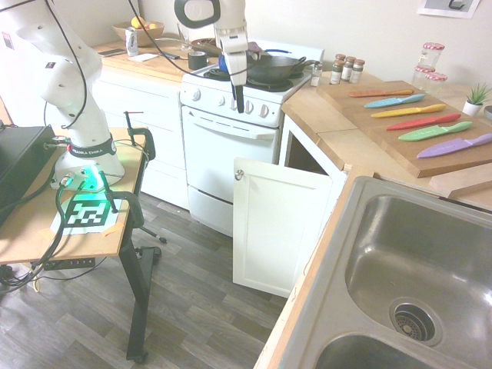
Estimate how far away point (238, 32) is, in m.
0.77
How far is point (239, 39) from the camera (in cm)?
75.5
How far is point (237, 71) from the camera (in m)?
0.77
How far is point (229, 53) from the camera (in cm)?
76.2
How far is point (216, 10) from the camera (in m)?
0.72
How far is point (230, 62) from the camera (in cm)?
76.1
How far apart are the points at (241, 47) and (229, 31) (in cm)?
5.7
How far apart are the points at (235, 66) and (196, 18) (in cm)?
14.1
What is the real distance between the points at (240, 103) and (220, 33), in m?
0.19
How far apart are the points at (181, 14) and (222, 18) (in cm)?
9.9
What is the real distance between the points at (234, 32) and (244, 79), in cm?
11.6
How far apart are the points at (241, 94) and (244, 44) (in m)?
0.14
